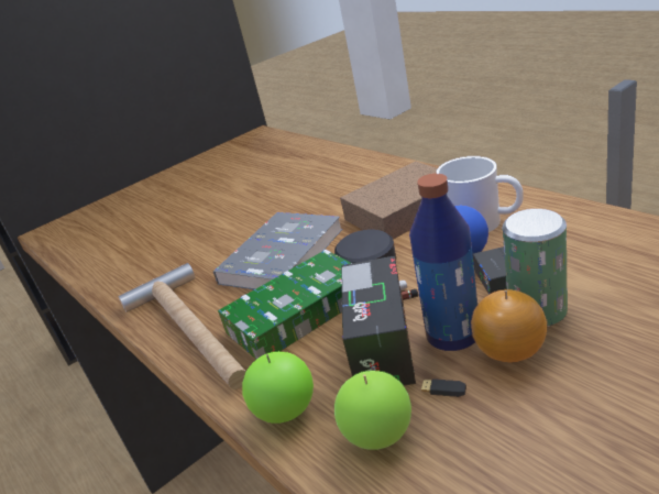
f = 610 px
> Check if the box at (x=375, y=320) is closer to camera than the mug at (x=480, y=188). Answer yes or no.
yes
> Check if the spot at (x=206, y=350) is closer to camera than the can at (x=538, y=260). Answer yes or no.
no
> Check if the spot at (x=481, y=307) is closer to camera than the spot at (x=387, y=226). Answer yes or no.
yes
> Check if the spot at (x=102, y=242) is closer to camera than the spot at (x=11, y=483). Answer yes or no.
yes
> Check if the spot at (x=25, y=161) is closer to camera than the spot at (x=419, y=261). Answer yes or no.
no
